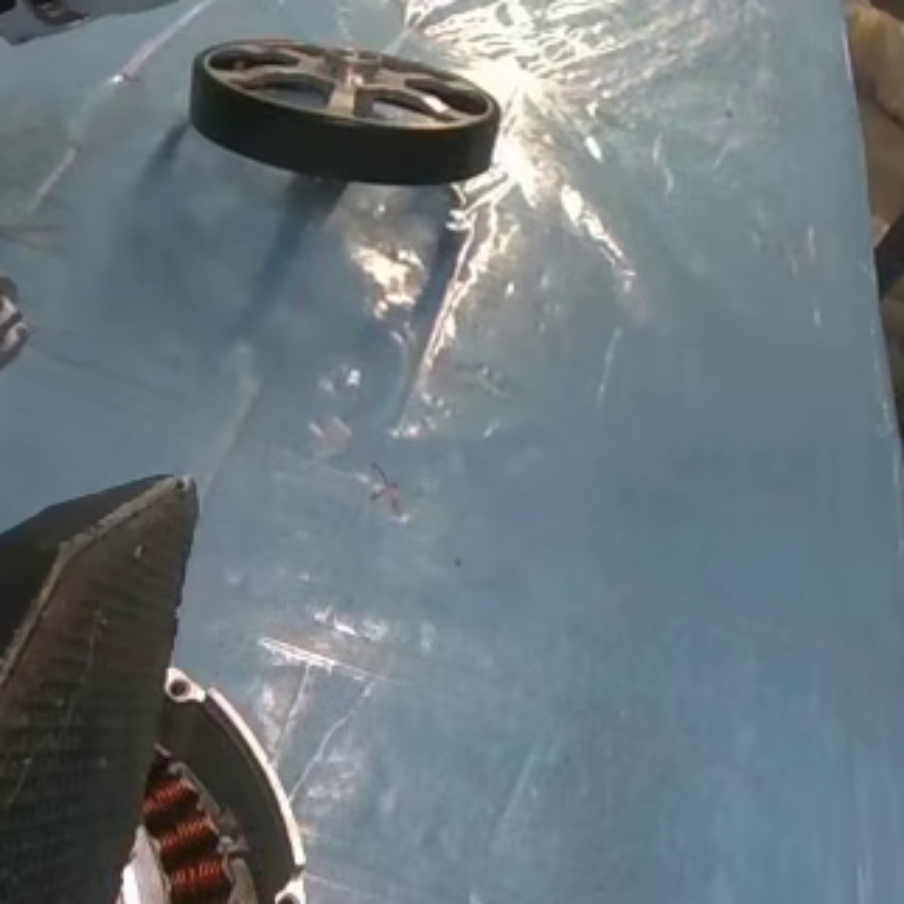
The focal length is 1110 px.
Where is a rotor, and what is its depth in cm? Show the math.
Location: (346, 108)
Edges: (191, 94), (497, 134)
Size in the image = sqrt((497 - 191)^2 + (134 - 94)^2) = 309 px
Physical size ≈ 7.6 cm
Depth = focal length * physical size / size in the image = 1110 * 7.6 / 309 = 27.3 cm
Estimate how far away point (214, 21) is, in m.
0.344
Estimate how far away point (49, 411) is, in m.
0.224
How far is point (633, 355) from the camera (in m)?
0.289
